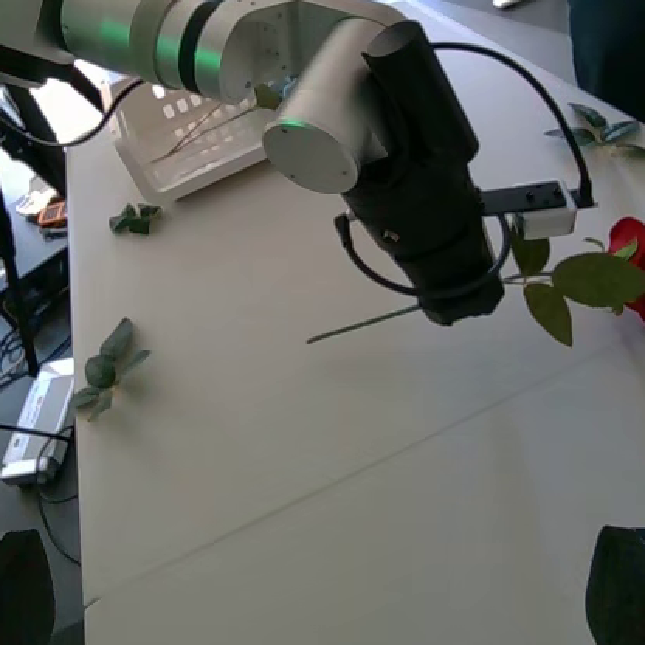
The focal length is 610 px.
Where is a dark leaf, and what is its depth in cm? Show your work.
Position in the image: (549, 309)
Endpoints: (537, 285), (566, 344)
Span in the image = √((566 - 537)² + (344 - 285)²) = 66 px
Physical span ≈ 5.4 cm
Depth = focal length × physical span / span in the image = 610 × 5.4 / 66 = 49.9 cm
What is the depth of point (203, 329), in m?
0.675
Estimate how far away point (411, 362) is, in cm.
56.7
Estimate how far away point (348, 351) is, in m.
0.598
